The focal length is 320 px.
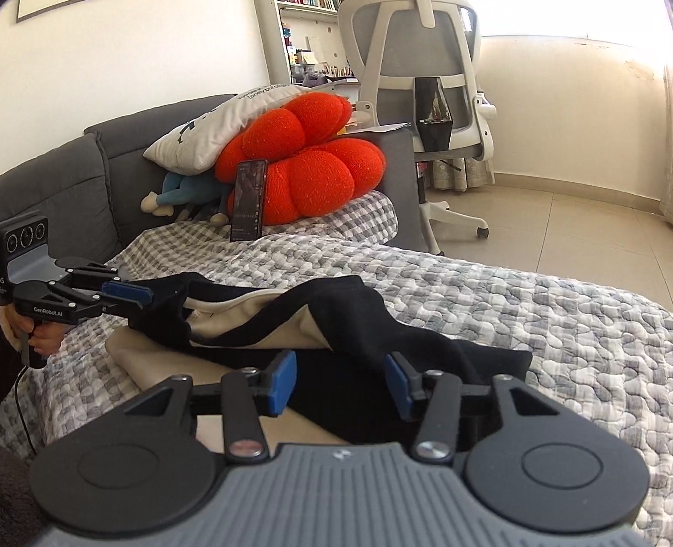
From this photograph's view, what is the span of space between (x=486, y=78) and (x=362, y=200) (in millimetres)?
1734

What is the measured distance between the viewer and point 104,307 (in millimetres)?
234

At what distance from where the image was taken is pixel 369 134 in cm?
78.4

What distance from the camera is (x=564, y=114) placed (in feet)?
4.685

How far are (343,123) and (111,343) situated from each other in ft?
2.247

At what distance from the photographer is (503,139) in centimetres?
179.5

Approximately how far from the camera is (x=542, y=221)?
53.77 inches

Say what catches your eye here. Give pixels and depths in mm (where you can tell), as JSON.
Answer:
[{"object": "black garment", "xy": [423, 335]}, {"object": "white office chair", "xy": [427, 82], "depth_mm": 874}, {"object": "red cushion", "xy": [311, 176], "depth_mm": 575}, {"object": "phone", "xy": [249, 202], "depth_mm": 580}]

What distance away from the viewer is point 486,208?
5.230 ft

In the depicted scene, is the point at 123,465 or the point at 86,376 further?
the point at 86,376

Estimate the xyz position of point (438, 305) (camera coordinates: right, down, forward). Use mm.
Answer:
(99, 31, 298)

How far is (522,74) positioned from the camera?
1.487m

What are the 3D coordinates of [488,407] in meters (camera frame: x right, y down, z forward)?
(0.043, 0.038, 0.076)

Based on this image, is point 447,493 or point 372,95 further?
point 372,95

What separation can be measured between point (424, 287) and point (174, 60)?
1.339 metres

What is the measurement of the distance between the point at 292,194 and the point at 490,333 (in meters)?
0.448

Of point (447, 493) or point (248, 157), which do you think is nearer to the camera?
point (447, 493)

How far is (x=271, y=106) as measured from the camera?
2.292ft
